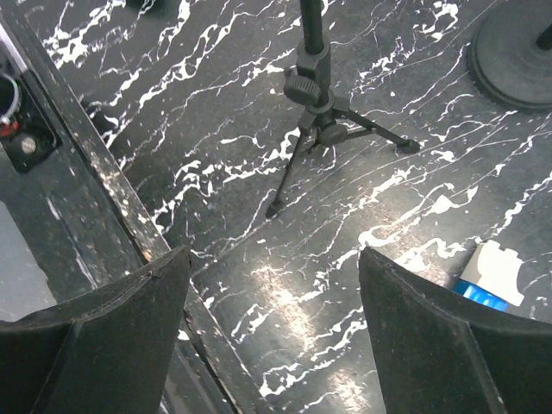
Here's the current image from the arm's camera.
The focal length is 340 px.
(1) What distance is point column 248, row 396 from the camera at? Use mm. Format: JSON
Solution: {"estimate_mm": 344}
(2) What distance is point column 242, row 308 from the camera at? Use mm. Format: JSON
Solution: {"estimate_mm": 353}
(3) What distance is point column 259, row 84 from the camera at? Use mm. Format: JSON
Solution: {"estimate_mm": 375}
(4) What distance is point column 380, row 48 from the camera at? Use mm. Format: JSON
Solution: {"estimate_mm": 351}
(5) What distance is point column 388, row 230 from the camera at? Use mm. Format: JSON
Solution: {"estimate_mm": 331}
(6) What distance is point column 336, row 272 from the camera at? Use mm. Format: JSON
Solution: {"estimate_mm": 337}
